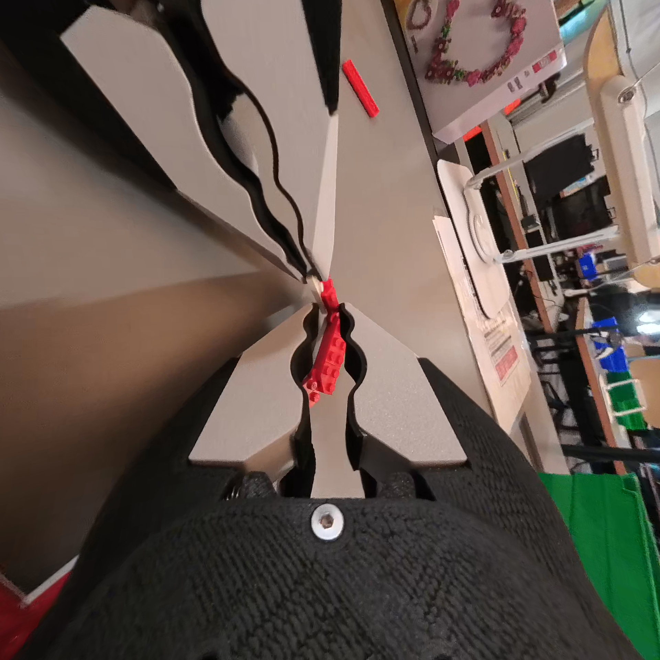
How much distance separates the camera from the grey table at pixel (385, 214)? around 9.9 inches
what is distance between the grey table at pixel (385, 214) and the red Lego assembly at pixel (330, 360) around 6.7 inches
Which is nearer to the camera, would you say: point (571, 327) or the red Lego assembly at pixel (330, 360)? the red Lego assembly at pixel (330, 360)
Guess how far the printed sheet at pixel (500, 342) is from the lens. around 15.8 inches
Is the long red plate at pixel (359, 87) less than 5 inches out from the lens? nope
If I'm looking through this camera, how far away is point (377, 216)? around 9.5 inches
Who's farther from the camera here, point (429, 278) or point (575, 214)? point (575, 214)
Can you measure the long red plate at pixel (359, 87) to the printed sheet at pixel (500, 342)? around 14.1 inches
